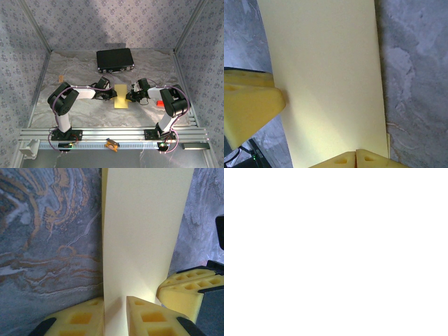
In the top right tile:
**Question:** If I wanted my jaws lined up with the paper at (326, 61), how far would I slide sideways (inches)?
**Answer:** Left by 0.6 inches

**Question:** How far ahead of the fingertips, along the approach axis, is the paper at (326, 61) (inches)?
**Answer:** Approximately 0.5 inches

**Question:** need the TCP aimed at the paper at (326, 61), camera frame up or down?
**Answer:** Up

